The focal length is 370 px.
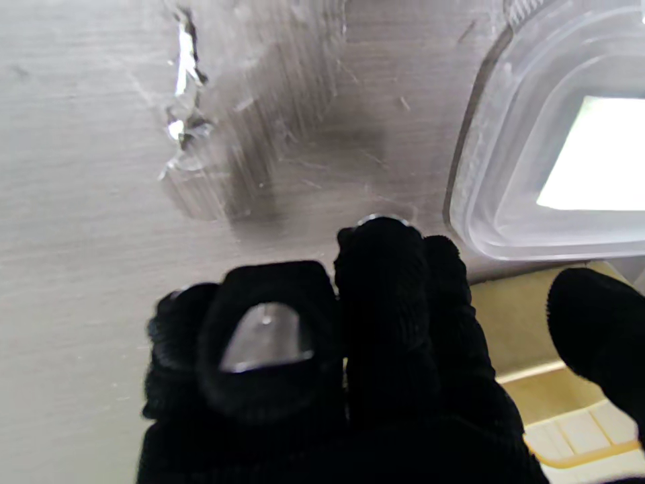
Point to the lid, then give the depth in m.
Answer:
(629, 148), 0.148 m

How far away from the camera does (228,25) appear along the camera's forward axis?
9.5cm

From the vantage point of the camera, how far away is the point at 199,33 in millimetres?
95

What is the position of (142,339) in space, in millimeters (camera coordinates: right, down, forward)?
(-86, 47, 187)

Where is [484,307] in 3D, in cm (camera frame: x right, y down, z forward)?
(9.0, 3.6, 19.5)

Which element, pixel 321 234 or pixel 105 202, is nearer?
pixel 105 202

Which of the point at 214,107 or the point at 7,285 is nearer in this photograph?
the point at 214,107

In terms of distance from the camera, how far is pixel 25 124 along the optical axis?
0.104m

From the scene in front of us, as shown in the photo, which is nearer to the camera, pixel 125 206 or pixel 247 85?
pixel 247 85

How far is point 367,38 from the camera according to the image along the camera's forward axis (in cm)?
10.2

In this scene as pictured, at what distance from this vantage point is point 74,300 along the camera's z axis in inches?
6.17

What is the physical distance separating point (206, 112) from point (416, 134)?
0.225 ft

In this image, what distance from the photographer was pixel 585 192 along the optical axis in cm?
16.4

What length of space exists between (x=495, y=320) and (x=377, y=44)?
152 millimetres

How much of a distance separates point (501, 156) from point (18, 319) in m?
0.204

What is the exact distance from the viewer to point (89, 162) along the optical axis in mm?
115

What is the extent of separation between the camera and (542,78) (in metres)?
0.119

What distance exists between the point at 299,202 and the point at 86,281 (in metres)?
0.088
